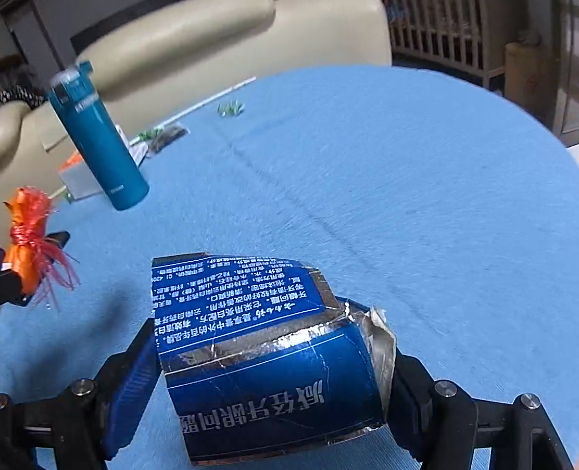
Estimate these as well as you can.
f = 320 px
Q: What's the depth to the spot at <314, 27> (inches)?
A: approx. 28.6 inches
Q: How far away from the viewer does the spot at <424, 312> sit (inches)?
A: approx. 8.7 inches
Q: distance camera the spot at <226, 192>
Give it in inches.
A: approx. 15.4 inches
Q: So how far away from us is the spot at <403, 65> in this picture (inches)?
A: approx. 81.8 inches
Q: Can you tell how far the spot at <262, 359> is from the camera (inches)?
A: approx. 3.4 inches
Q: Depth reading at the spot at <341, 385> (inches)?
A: approx. 3.4 inches
